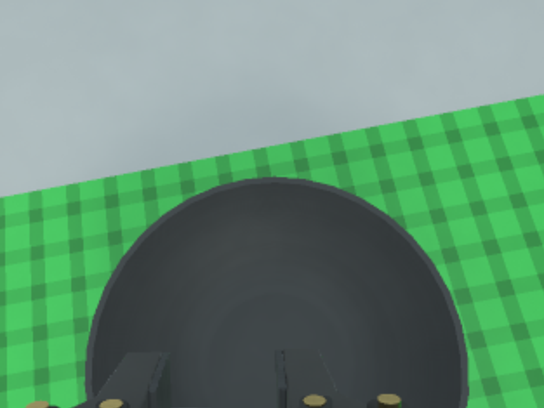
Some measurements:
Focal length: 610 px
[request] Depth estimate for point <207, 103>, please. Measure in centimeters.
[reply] 35.3
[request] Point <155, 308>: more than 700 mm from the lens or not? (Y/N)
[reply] N
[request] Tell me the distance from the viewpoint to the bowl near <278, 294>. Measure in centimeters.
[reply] 31.0
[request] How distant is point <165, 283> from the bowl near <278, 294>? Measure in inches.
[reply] 2.2
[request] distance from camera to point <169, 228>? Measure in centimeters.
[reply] 28.8
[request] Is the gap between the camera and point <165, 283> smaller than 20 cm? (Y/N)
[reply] N
